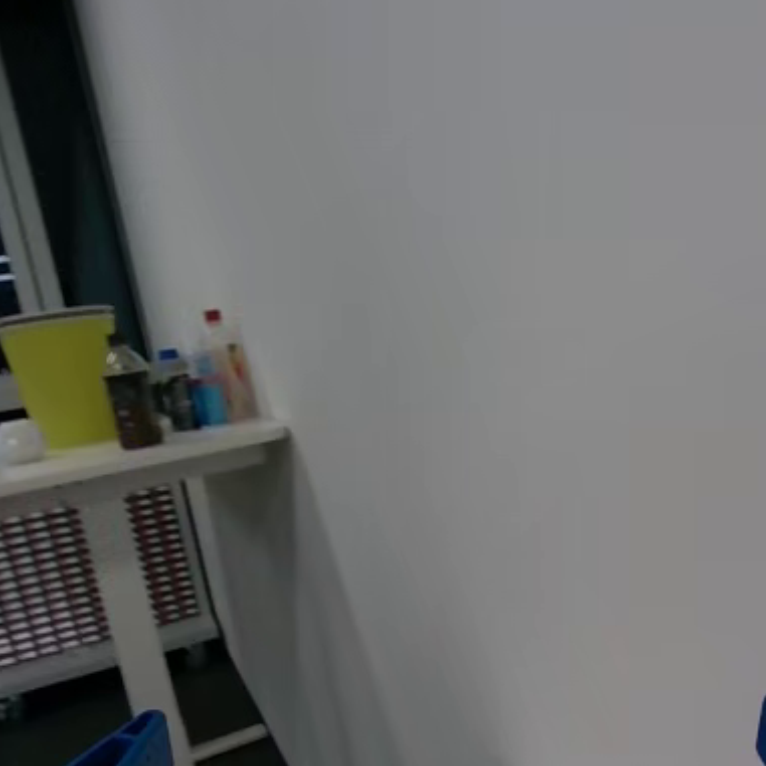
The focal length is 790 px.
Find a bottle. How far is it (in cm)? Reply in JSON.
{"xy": [127, 383], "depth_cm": 123.4}
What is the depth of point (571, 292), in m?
0.51
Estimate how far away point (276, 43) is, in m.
0.94
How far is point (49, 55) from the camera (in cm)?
294.6
